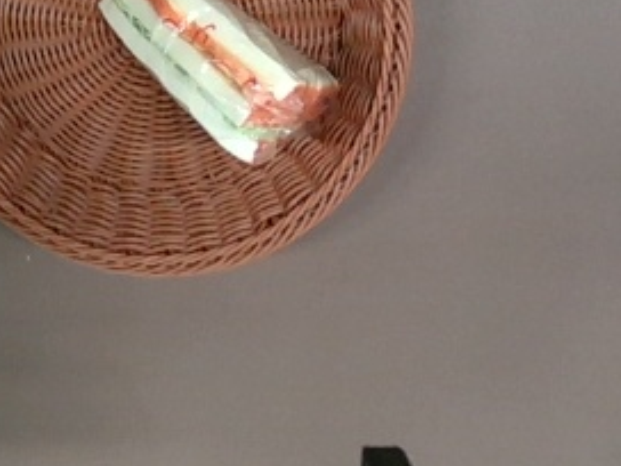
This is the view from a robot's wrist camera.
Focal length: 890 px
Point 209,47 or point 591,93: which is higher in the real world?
point 209,47

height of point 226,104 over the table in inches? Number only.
4.4

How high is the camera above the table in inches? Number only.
21.7

